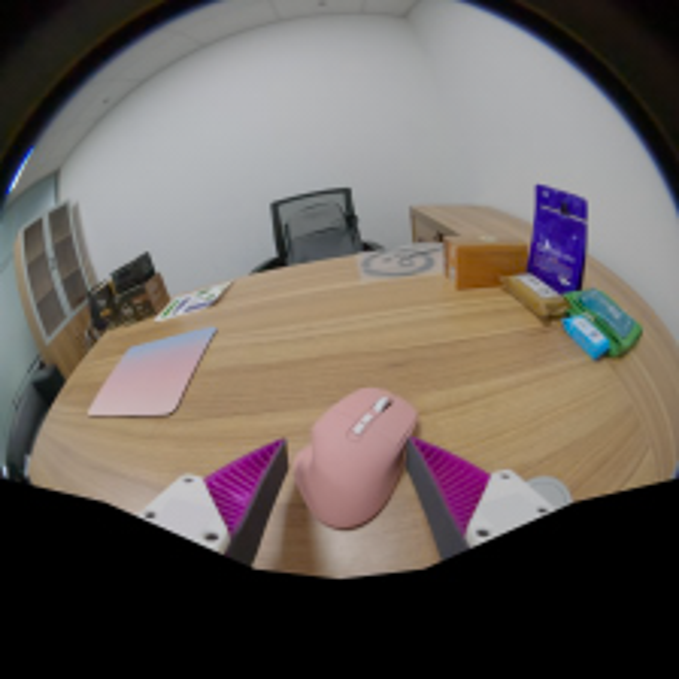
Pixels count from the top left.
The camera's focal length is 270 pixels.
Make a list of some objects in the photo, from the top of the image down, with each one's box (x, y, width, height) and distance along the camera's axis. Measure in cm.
1. black mesh office chair: [252, 188, 130, 85], 114.1 cm
2. wooden cabinet: [409, 206, 121, 36], 97.4 cm
3. orange cardboard box: [446, 236, 81, 55], 37.6 cm
4. brown snack packet: [500, 273, 67, 45], 31.2 cm
5. white printed paper: [155, 282, 75, 39], 59.3 cm
6. pink blue mouse pad: [88, 327, 127, 88], 34.6 cm
7. pink computer mouse: [294, 388, 121, 139], 16.2 cm

